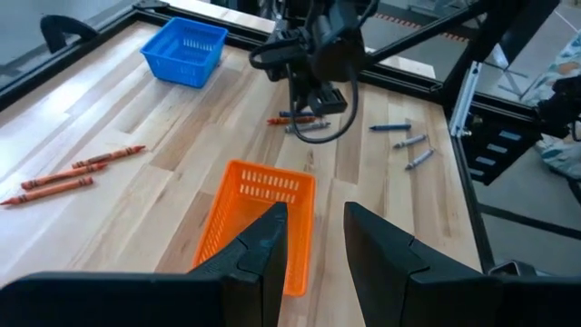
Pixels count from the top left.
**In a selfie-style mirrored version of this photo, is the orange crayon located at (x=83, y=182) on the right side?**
yes

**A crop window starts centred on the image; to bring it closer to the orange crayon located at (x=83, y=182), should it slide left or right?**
left

